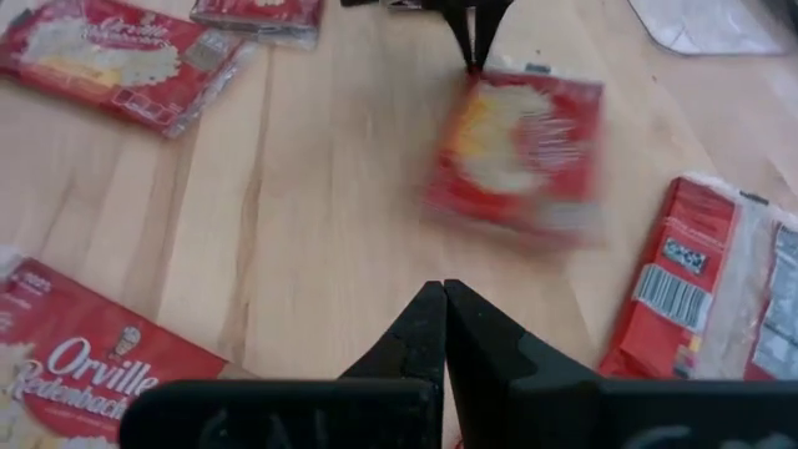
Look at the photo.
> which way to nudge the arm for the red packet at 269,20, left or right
Left
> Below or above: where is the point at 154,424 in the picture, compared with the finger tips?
Below
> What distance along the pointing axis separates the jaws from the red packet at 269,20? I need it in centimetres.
~26.9 centimetres
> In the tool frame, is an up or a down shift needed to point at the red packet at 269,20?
Up
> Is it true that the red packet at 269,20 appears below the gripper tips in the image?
No
